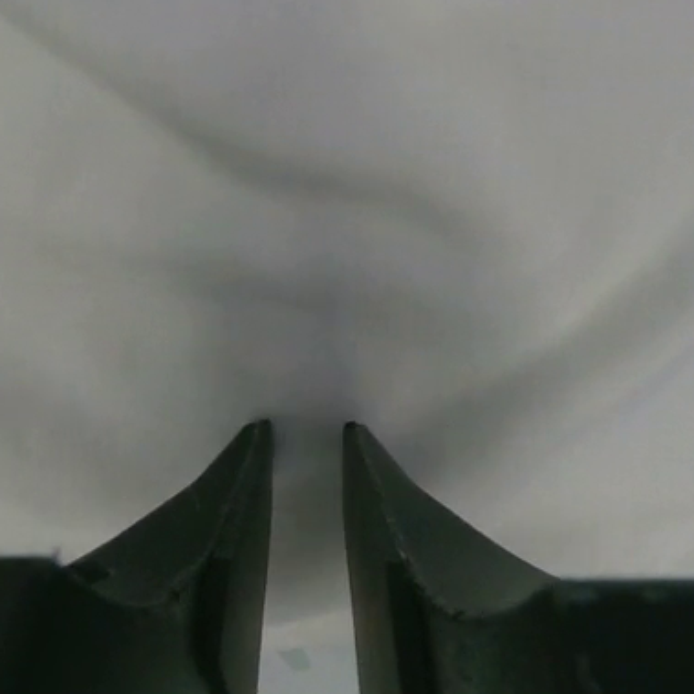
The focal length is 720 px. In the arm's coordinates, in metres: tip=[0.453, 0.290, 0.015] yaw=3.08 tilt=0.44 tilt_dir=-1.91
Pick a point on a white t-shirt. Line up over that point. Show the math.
White t-shirt: at (297, 176)
Going straight down, the gripper lands at: (303, 435)
Offset right in the image: about 0.000 m
Offset up in the image: about 0.054 m
Image right, in the arm's axes = (cos(yaw), sin(yaw)) = (cos(3.08), sin(3.08)) = (-0.998, 0.062)
Image up, in the arm's axes = (-sin(yaw), cos(yaw)) = (-0.062, -0.998)
Move = offset right * image right + offset up * image up = 0.000 * (-0.998, 0.062) + 0.054 * (-0.062, -0.998) = (-0.003, -0.054) m
Goal = tip + move = (0.453, 0.290) + (-0.003, -0.054) = (0.450, 0.236) m
Distance to move = sqrt((-0.003)^2 + (-0.054)^2) = 0.054 m
Lined up before the move (within 0.02 m)? 0.054 >= 0.02, so no
